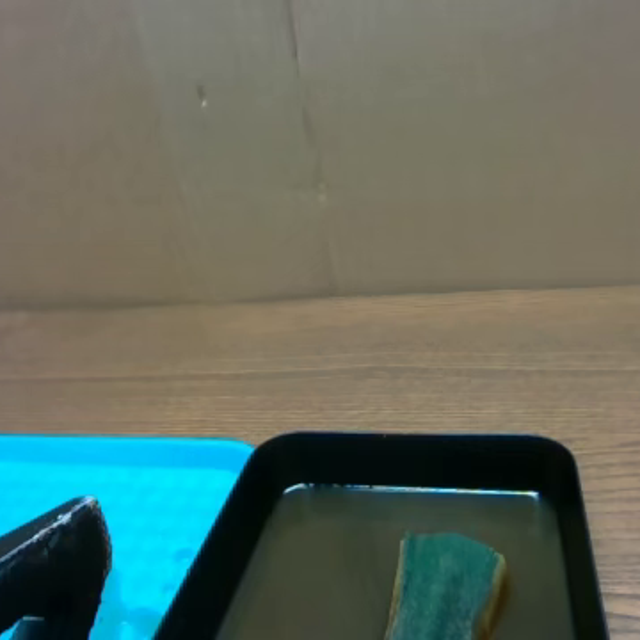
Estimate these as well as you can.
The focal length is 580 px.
> Please give the horizontal and the vertical move that line up the jaws with the sponge.
0.032 m right and 0.149 m down.
> please estimate depth for the sponge
0.270 m.
